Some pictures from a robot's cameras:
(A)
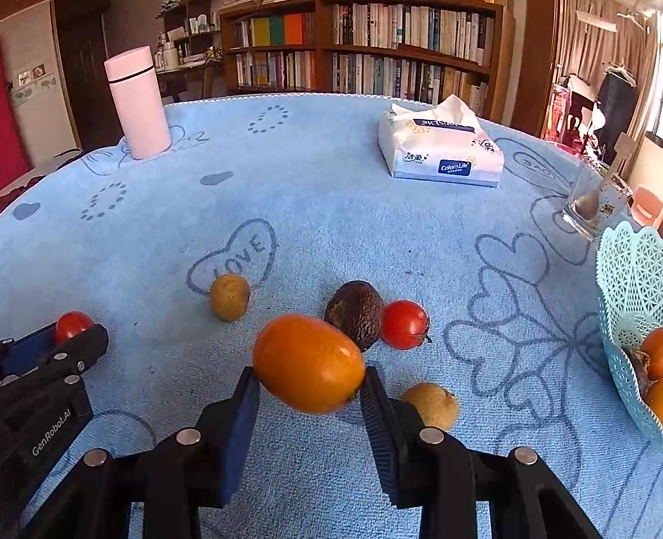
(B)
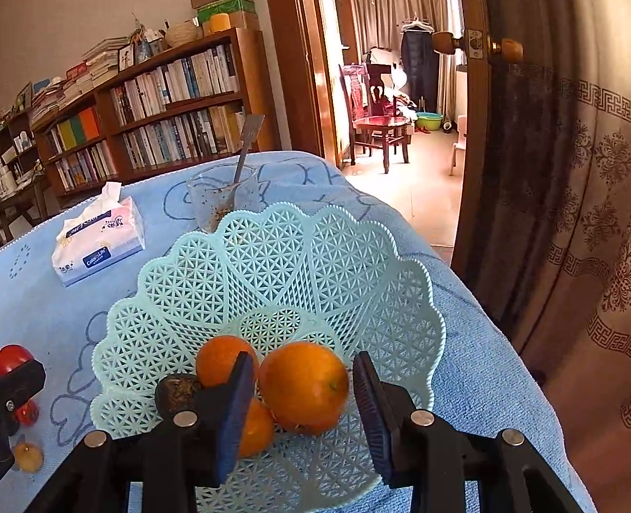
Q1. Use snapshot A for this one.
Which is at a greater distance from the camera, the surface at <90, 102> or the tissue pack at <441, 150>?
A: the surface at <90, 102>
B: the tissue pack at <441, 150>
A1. A

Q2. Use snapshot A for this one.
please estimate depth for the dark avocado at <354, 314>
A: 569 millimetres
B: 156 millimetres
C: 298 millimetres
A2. B

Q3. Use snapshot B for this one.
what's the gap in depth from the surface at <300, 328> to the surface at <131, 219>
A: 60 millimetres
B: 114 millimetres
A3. B

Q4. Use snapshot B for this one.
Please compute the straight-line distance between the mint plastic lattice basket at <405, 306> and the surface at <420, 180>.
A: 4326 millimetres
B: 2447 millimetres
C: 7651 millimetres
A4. B

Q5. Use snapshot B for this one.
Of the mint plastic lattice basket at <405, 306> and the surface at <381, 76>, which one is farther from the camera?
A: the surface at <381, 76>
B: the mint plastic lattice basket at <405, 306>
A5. A

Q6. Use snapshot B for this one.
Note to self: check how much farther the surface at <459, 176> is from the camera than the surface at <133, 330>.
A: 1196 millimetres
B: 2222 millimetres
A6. B

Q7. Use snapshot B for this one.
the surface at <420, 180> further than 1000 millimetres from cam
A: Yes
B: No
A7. A

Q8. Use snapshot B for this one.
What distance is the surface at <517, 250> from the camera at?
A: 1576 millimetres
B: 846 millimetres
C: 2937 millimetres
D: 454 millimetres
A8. B

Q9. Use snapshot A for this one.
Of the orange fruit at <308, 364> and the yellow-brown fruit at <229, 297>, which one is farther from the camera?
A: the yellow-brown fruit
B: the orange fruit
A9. A

